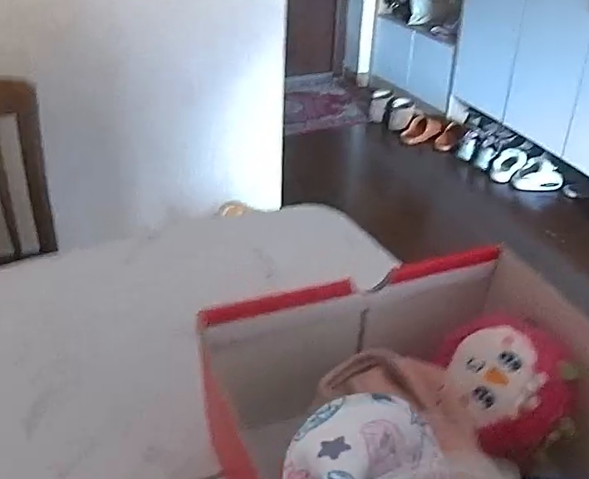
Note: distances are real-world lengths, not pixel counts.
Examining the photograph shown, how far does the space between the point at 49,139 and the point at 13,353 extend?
2.665 feet

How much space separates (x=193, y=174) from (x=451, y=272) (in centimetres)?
104.8

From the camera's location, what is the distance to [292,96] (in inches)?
117.11

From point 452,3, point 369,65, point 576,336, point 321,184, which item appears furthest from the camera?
point 369,65

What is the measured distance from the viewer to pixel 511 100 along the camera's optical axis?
7.552 ft

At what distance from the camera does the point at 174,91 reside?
4.083 ft

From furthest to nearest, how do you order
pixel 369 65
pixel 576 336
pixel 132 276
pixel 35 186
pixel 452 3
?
1. pixel 369 65
2. pixel 452 3
3. pixel 35 186
4. pixel 132 276
5. pixel 576 336

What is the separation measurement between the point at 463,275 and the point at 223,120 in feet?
3.340

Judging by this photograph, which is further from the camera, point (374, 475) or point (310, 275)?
point (310, 275)

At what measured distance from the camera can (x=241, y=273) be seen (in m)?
0.539

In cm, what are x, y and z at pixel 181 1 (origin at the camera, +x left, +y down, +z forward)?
(22.5, -47.5, 114.9)

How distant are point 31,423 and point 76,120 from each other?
2.943 ft

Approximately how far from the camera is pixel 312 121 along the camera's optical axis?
272.6cm

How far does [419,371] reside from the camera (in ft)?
1.109

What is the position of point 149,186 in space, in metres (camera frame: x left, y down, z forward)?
(0.315, -0.121, 1.331)

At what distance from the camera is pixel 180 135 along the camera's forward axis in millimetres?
1307

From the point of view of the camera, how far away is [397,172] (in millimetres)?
2361

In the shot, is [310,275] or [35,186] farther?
[35,186]

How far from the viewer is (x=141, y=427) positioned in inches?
15.50

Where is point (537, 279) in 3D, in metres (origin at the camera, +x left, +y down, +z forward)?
(-0.152, 0.022, 0.368)

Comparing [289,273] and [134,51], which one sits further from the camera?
[134,51]

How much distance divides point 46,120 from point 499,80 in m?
1.802

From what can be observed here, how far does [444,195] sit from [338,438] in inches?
85.44
